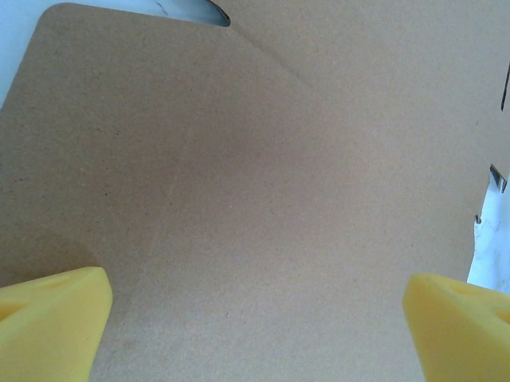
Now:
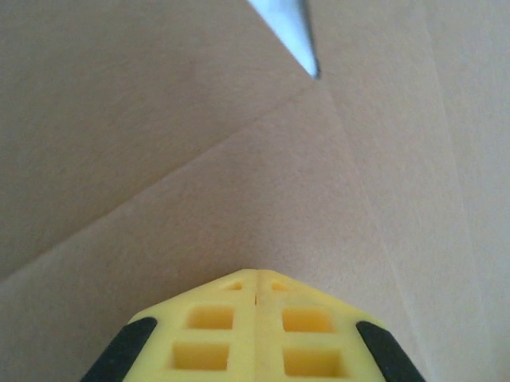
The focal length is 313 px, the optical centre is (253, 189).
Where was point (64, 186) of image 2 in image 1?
out of view
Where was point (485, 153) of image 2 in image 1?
[432, 63]
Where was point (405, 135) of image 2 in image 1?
[394, 26]
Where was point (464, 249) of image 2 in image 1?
[424, 126]
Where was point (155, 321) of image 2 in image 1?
on the gripper
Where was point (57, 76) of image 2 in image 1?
out of view
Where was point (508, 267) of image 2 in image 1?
[447, 156]
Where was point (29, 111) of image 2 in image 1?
out of view
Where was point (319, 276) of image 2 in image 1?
[354, 95]
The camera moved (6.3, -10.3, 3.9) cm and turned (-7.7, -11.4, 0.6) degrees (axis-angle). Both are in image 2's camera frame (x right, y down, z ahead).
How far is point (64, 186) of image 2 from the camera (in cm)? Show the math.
In image 1: out of view, so can't triangulate
Depth by eye ≈ 6.7 cm
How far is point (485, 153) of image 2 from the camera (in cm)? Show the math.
In image 1: (432, 63)
Lens distortion: small
With the camera's turn undone = (432, 63) rotated by (7.7, 11.4, -0.6) degrees = (544, -18)
Disparity in y = -18 - 153 = -171 px
Pixels from centre = -18 - 189 = -207 px
Depth = (focal length × move down - pixels from centre × move ahead) / disparity = (313 × (-10.3) - (-207) × 3.9) / (-171) = (-3223.9 - (-807.3)) / (-171) = -2416.6 / (-171) = 14.1 cm
